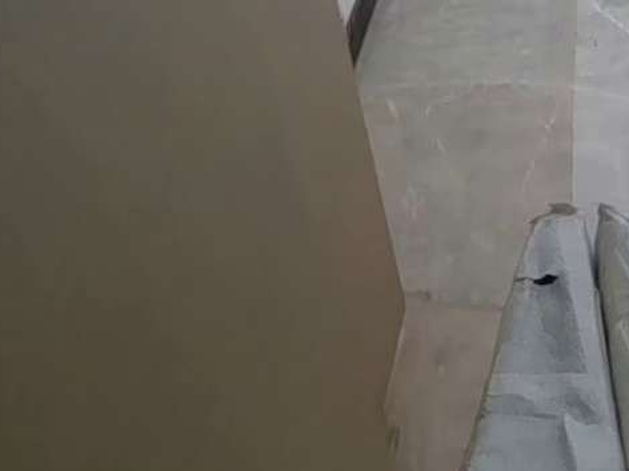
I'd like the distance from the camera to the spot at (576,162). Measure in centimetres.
approximately 104.8 cm
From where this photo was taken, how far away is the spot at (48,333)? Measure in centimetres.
approximately 27.6 cm
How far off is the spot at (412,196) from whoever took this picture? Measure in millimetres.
approximately 1064 mm
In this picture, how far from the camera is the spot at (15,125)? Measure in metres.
approximately 0.260 m
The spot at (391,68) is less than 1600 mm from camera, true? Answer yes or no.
yes
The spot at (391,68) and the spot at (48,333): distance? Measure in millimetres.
approximately 1010 mm
